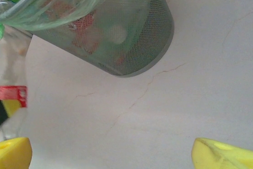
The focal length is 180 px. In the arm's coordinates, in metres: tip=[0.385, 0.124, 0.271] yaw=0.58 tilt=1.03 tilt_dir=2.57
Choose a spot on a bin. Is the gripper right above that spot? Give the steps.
Bin: pixel (146, 42)
Spot straight below the gripper: (202, 159)
Error right in the image ≈ -0.040 m
Error up in the image ≈ 0.192 m
Image right, in the arm's axes = (cos(yaw), sin(yaw)) = (cos(0.58), sin(0.58)) = (0.836, 0.548)
Image up, in the arm's axes = (-sin(yaw), cos(yaw)) = (-0.548, 0.836)
Move = error right × image right + error up × image up = -0.040 × (0.836, 0.548) + 0.192 × (-0.548, 0.836) = (-0.139, 0.139) m
Target = tip + move = (0.385, 0.124) + (-0.139, 0.139) = (0.246, 0.263) m
Length of the move = √((-0.139)² + 0.139²) = 0.197 m
Lined up (within 0.02 m)? 0.197 ≥ 0.02, so no
